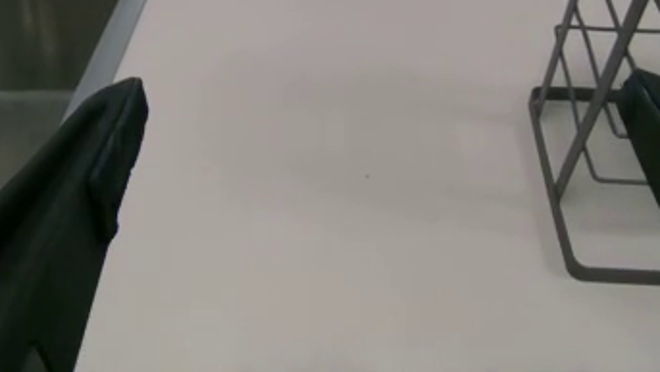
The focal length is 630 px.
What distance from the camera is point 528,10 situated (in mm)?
514

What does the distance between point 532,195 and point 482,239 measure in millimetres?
49

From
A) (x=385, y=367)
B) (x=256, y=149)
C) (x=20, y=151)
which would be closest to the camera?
(x=385, y=367)

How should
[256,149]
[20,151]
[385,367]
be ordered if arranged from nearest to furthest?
[385,367] < [256,149] < [20,151]

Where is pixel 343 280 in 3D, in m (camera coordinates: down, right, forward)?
(0.050, 0.007, 0.341)

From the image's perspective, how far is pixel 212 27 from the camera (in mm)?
499

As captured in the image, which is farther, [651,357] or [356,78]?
[356,78]

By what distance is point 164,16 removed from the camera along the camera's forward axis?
510mm

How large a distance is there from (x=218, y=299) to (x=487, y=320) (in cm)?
13.9

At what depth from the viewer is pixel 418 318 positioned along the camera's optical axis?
32.5cm

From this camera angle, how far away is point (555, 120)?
0.421 meters

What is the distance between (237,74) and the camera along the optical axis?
45.8 cm

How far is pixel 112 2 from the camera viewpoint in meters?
0.612

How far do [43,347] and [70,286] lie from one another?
0.037ft

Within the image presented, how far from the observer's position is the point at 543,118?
421 millimetres

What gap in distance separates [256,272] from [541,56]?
0.912 ft

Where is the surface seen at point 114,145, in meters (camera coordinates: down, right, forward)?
(-0.007, -0.037, 0.110)

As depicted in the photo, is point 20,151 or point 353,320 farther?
point 20,151

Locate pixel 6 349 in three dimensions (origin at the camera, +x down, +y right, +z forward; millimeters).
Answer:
(19, -37, 75)

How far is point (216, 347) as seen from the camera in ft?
1.037

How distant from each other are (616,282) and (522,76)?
17.9 centimetres

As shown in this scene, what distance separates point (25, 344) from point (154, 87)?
38.9cm

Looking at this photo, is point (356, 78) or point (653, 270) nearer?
point (653, 270)
